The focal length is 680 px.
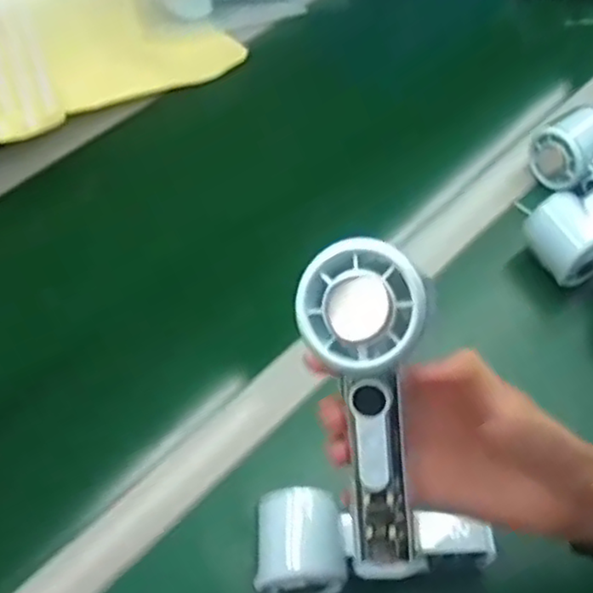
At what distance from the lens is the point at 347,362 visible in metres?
0.299

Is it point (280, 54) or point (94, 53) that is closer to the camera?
point (94, 53)

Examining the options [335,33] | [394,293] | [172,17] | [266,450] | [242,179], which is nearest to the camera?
[394,293]

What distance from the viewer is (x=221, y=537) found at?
46.0 cm

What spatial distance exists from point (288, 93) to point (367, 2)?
0.205m

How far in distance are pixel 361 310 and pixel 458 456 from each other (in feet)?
0.315

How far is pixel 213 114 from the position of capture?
1.341m

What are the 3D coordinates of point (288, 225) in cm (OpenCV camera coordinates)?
(-0.9, -13.4, 141.1)

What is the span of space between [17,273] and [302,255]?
25.03 inches

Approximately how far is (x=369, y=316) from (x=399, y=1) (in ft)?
3.298

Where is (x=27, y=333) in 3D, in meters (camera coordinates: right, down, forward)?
(-0.333, 0.051, 0.895)

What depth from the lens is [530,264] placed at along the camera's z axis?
0.611 metres

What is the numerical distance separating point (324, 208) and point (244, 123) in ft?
0.690

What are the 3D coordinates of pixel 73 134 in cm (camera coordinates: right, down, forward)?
(-21.2, -15.1, 71.6)

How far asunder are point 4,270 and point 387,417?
27.36 inches

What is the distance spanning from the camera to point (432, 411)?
329 millimetres

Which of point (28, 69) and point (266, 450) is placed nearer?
point (266, 450)

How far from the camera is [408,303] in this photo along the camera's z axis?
0.292m

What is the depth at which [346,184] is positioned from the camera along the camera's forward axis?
134.1 centimetres

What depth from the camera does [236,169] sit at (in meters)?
1.385

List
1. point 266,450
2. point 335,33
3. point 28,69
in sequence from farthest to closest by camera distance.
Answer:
point 335,33 > point 28,69 > point 266,450

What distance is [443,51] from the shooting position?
1.181 meters

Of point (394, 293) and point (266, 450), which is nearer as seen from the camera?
point (394, 293)
